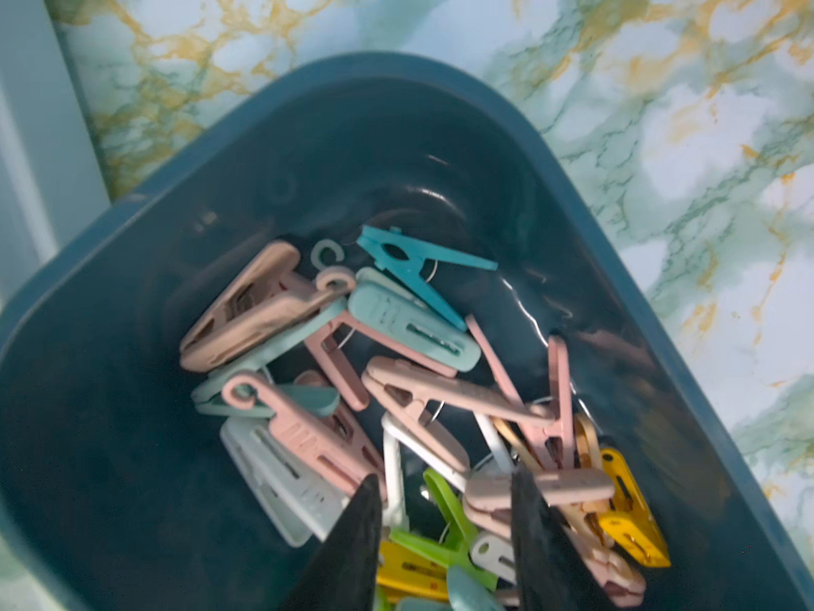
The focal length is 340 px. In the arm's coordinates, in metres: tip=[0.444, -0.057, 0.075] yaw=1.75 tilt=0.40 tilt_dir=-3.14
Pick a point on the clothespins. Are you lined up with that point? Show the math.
Clothespins: pixel (420, 391)
Spot straight below the gripper: (430, 424)
Gap right in the image ≈ -0.005 m
Gap up in the image ≈ 0.014 m
Image right, in the arm's axes = (cos(yaw), sin(yaw)) = (cos(1.75), sin(1.75)) = (-0.178, 0.984)
Image up, in the arm's axes = (-sin(yaw), cos(yaw)) = (-0.984, -0.178)
Move = gap right × image right + gap up × image up = -0.005 × (-0.178, 0.984) + 0.014 × (-0.984, -0.178) = (-0.013, -0.007) m
Goal = tip + move = (0.444, -0.057) + (-0.013, -0.007) = (0.431, -0.064) m
Length of the move = √((-0.013)² + (-0.007)²) = 0.015 m
Lined up (within 0.02 m)? 0.015 < 0.02, so yes
